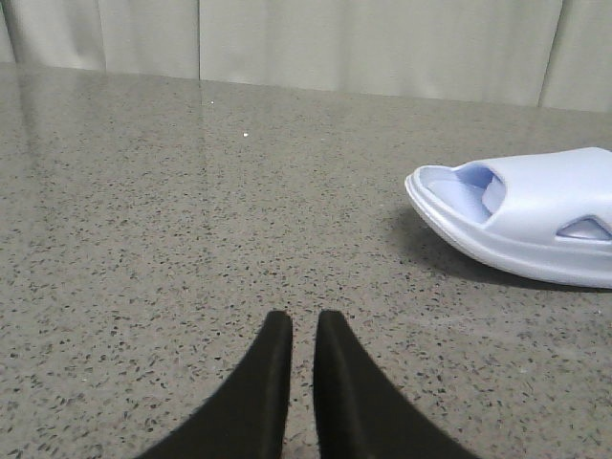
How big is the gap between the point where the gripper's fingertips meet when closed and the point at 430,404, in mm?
96

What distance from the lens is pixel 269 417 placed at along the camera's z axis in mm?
70

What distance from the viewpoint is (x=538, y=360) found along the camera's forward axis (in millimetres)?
212

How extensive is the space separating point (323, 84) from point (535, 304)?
0.428 meters

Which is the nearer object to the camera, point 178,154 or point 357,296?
point 357,296

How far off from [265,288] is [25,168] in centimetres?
22.3

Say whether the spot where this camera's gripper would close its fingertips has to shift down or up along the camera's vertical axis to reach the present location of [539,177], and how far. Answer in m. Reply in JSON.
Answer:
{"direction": "up", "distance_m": 0.052}

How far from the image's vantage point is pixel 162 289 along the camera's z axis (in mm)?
237

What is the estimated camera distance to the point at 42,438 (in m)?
0.163

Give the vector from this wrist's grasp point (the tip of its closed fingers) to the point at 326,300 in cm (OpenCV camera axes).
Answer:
(1.0, 1.2, 12.1)

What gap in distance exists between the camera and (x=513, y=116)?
1.845 ft

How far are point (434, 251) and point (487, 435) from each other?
0.406 ft

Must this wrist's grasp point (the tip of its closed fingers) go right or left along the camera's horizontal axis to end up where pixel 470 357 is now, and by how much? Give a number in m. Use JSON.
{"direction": "right", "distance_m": 0.073}

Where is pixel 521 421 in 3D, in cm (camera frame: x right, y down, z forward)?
(8.3, 8.1, 18.3)

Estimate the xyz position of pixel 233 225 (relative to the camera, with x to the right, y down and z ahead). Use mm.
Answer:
(-46, 9, 297)

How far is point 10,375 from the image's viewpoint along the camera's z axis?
18.5 cm

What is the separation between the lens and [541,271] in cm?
25.6

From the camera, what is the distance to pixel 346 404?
0.075m

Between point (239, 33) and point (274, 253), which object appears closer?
point (274, 253)

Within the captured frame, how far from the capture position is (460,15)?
0.566 m

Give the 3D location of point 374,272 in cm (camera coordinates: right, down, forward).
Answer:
(3.8, 3.4, 26.3)

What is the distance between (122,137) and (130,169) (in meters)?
0.073

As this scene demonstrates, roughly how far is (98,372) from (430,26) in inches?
20.92

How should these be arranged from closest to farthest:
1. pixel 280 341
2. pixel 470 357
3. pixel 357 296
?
pixel 280 341, pixel 470 357, pixel 357 296

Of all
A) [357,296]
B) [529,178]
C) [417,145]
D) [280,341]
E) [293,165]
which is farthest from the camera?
[417,145]

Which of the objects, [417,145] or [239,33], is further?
[239,33]

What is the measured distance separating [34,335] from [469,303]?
20.4 centimetres
